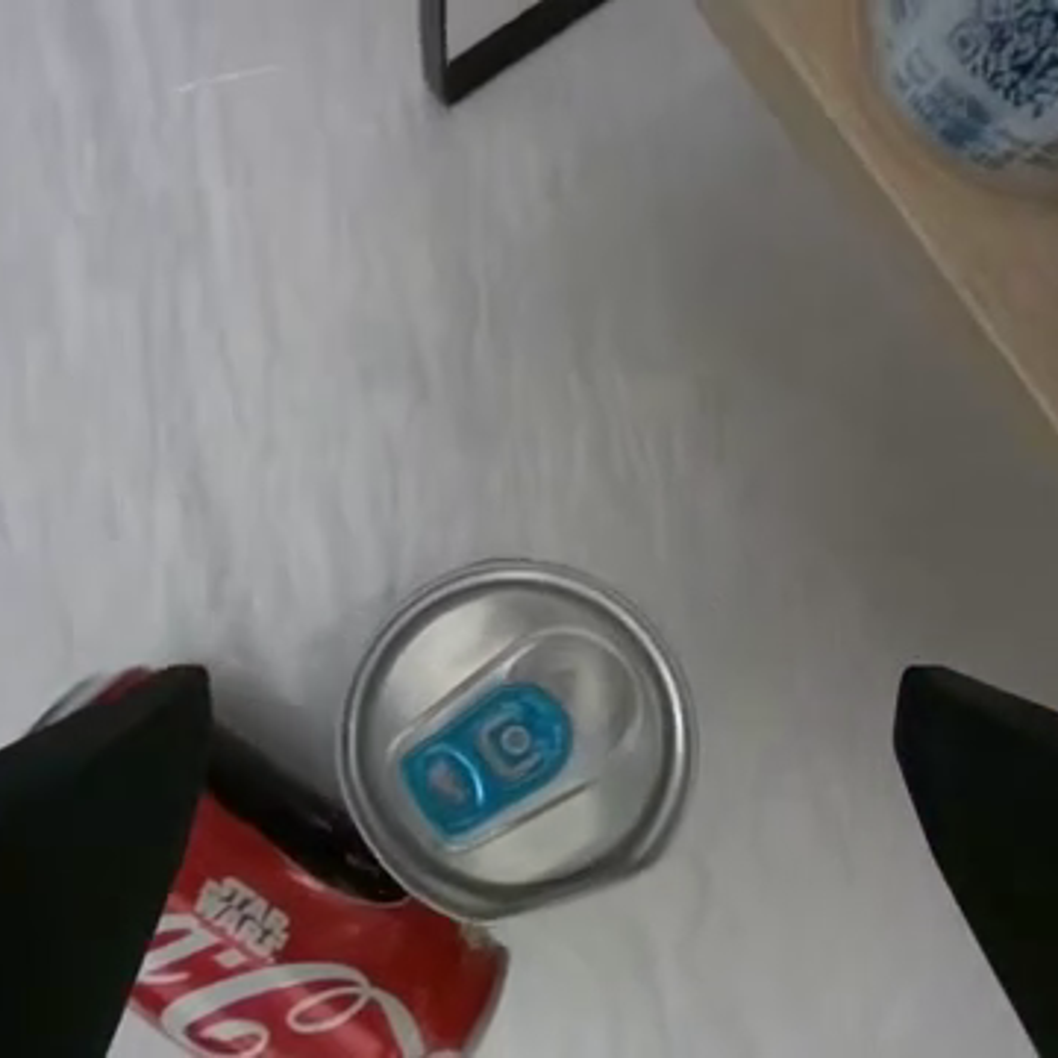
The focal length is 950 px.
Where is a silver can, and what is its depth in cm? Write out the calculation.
Pixel: (518, 739)
Endpoints: (343, 790), (681, 678)
Span in the image = √((681 - 343)² + (790 - 678)²) = 356 px
Physical span ≈ 5.2 cm
Distance = focal length · physical span / span in the image = 950 · 5.2 / 356 = 13.9 cm
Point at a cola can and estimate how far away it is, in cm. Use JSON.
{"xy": [304, 965], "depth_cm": 20.1}
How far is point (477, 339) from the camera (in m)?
0.277
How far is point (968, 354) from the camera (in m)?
0.136
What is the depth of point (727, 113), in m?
0.282
